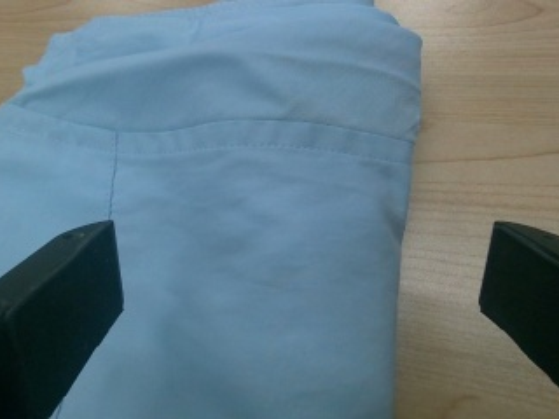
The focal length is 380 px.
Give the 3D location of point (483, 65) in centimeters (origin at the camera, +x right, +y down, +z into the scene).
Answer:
(8.4, -6.0, 15.8)

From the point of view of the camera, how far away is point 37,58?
18.8 cm

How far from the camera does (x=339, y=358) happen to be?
0.306 ft

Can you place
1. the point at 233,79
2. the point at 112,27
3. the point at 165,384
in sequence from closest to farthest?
the point at 165,384 < the point at 233,79 < the point at 112,27

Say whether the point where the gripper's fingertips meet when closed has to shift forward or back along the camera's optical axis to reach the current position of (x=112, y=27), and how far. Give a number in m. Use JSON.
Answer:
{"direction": "forward", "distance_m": 0.030}

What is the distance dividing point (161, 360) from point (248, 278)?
32 mm

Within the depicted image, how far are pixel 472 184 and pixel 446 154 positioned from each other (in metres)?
0.015

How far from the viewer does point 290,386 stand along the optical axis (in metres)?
0.090

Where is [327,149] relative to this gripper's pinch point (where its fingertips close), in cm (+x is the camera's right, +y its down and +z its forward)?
(0.9, -2.4, 0.0)

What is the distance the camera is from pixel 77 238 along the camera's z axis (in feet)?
0.249

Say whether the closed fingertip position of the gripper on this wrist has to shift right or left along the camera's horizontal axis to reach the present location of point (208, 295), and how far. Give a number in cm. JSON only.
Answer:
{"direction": "left", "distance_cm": 2.5}

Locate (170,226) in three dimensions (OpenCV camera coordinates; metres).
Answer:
(-0.034, 0.005, 0.117)

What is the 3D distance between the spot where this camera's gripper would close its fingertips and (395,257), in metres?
0.030

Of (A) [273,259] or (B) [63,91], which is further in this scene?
(B) [63,91]

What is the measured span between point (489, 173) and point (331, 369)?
0.097 metres

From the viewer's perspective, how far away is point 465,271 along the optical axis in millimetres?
130

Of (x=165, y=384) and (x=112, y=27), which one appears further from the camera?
(x=112, y=27)

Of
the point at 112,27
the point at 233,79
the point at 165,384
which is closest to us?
the point at 165,384

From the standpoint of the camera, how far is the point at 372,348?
9.8cm

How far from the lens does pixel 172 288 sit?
109mm

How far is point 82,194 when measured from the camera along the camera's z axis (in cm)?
12.6

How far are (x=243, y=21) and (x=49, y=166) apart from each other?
0.084m

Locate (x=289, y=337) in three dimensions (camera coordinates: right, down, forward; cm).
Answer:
(0.2, 3.2, 9.4)

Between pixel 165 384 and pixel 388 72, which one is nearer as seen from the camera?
pixel 165 384

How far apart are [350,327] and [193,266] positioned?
46 mm

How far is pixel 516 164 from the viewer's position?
142 mm
